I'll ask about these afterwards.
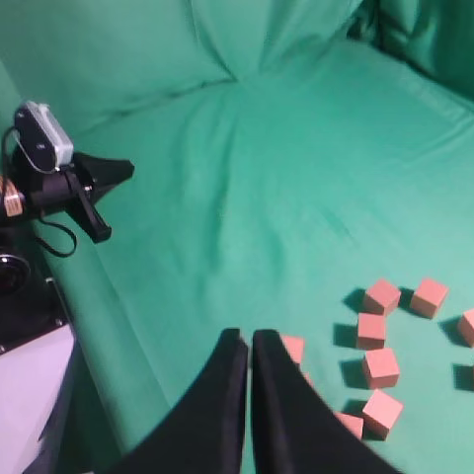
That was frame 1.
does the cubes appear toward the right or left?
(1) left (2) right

(2)

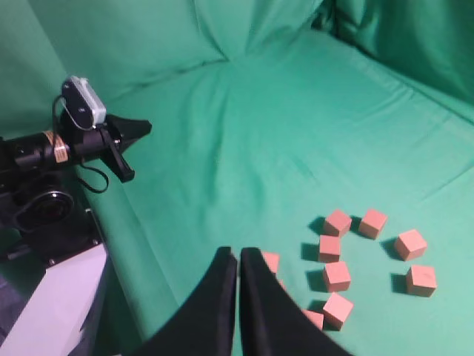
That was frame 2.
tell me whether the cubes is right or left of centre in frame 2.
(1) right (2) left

(1)

